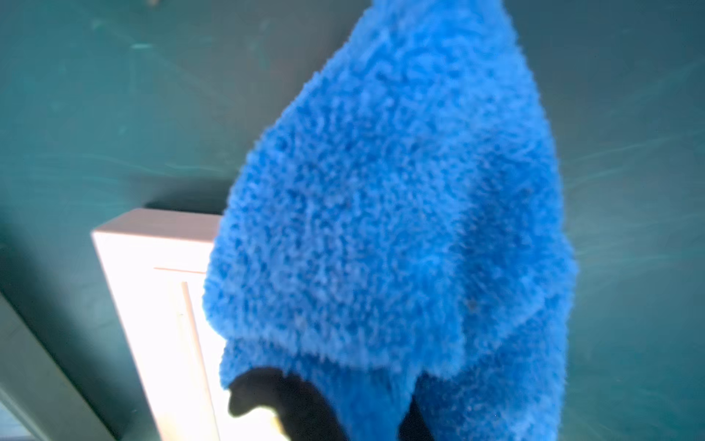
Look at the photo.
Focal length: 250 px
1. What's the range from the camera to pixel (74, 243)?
124 millimeters
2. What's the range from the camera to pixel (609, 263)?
106 millimeters
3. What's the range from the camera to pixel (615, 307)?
113 millimeters
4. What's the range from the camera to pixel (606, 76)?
84 millimeters
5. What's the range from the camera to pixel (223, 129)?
100 millimeters
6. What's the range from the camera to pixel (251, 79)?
93 millimeters
